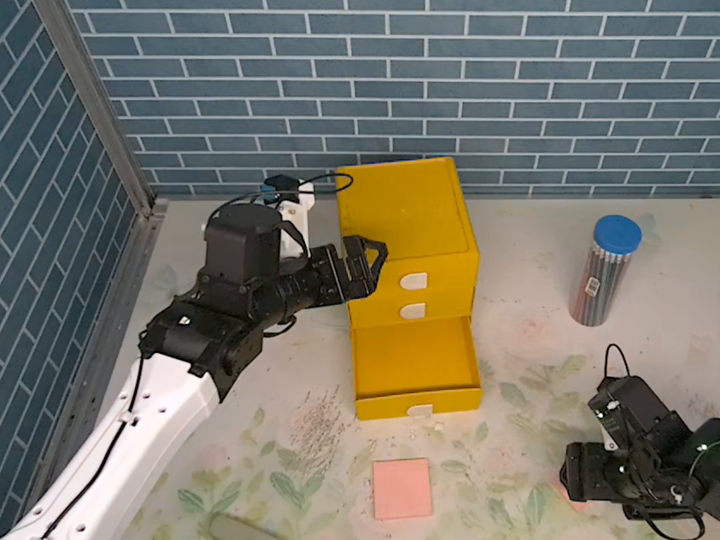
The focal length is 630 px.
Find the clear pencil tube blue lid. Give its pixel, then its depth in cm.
(617, 236), 91.9 cm
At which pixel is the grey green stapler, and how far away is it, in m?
(246, 537), 0.806 m
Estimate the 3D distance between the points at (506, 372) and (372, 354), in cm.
21.4
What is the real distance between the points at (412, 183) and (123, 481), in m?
0.607
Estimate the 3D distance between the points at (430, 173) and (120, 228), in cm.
63.6
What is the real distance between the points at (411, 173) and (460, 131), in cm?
23.3
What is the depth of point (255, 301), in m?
0.571
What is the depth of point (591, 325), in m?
1.049
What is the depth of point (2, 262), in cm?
85.6
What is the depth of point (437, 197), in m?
0.931
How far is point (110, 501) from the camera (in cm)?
43.5
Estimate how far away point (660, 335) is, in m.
1.047
